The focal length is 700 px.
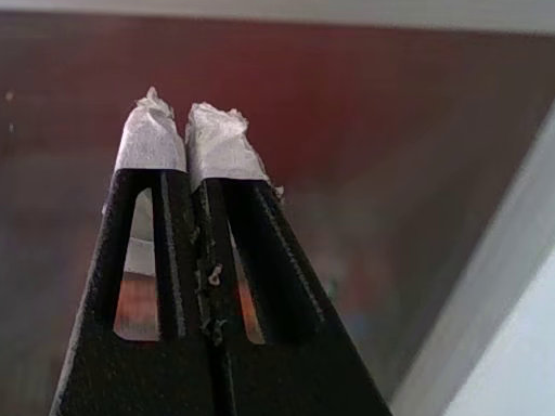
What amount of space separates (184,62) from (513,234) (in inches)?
15.42

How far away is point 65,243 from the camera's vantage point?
0.692 meters

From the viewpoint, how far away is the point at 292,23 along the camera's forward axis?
21.97 inches

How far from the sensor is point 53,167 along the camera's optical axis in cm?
62.1

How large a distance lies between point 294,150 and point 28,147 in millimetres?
241

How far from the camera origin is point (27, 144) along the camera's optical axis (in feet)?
1.961

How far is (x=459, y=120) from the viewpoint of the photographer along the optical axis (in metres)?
0.656

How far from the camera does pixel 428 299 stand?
83.6 cm

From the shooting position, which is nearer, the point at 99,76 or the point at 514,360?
the point at 99,76

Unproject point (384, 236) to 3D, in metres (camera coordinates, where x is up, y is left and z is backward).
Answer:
(-0.027, -0.103, -0.750)

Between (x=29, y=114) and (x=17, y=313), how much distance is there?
11.17 inches

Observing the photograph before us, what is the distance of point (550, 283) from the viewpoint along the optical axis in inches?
31.09

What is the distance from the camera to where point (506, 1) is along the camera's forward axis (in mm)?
573

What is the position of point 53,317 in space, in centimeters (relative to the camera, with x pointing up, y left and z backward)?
(-12.6, 25.4, -77.4)

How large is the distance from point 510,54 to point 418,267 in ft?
0.865

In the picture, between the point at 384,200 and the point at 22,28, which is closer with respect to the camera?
the point at 22,28

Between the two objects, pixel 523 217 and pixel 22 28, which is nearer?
pixel 22 28

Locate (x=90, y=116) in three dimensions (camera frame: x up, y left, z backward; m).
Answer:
(0.080, 0.162, -0.588)

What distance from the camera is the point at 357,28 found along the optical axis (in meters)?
0.572

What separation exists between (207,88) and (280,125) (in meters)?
0.078

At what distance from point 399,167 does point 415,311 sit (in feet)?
0.740
